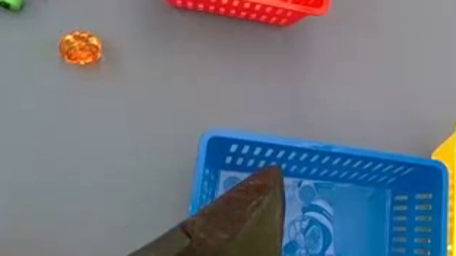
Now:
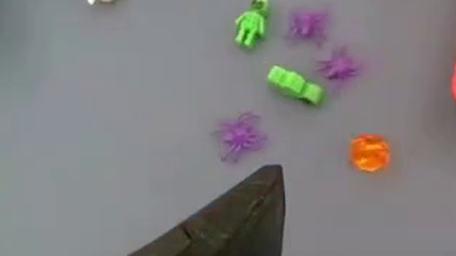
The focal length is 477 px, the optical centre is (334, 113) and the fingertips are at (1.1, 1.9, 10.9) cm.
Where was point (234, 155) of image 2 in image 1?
out of view
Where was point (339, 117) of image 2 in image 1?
[46, 20]
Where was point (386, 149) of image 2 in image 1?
[98, 43]
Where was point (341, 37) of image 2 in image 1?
out of view
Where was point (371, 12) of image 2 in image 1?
out of view
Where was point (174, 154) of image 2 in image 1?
out of view
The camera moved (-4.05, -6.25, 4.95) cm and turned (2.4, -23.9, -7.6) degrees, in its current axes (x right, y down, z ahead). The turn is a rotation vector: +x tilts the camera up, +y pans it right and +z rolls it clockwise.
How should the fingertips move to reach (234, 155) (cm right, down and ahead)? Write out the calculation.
In image 1: out of view, so can't triangulate
Estimated depth: about 29.4 cm
Right of the camera = (x - centre x) * depth / focal length = (234 - 334) * 29.4 / 477 = -6.2 cm
Down from the camera = (y - centre y) * depth / focal length = (155 - 113) * 29.4 / 477 = 2.6 cm
From the fingertips = (right, down, depth) - fingertips = (-6.2, 2.6, 29.4) - (1.1, 1.9, 10.9) = (-7.3, 0.7, 18.5) cm
Between the fingers? no
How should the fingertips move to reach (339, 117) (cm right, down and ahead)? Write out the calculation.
In image 1: (46, 20)
Lens distortion: small
Without the rotation = (46, 20) rotated by (-2.4, 23.9, 7.6) degrees = (285, 32)
Parallax in y = 32 - 117 = -85 px
Pixels from centre = 32 - 113 = -81 px
Depth = (focal length * move down - pixels from centre * move ahead) / parallax = (477 * (-6.25) - (-81) * 4.95) / (-85) = (-2981.25 - (-400.95)) / (-85) = -2580.3 / (-85) = 30.4 cm
Right of the camera = (x - centre x) * depth / focal length = (339 - 334) * 30.4 / 477 = 0.3 cm
Down from the camera = (y - centre y) * depth / focal length = (117 - 113) * 30.4 / 477 = 0.3 cm
From the fingertips = (right, down, depth) - fingertips = (0.3, 0.3, 30.4) - (1.1, 1.9, 10.9) = (-0.8, -1.6, 19.5) cm
Between the fingers? no
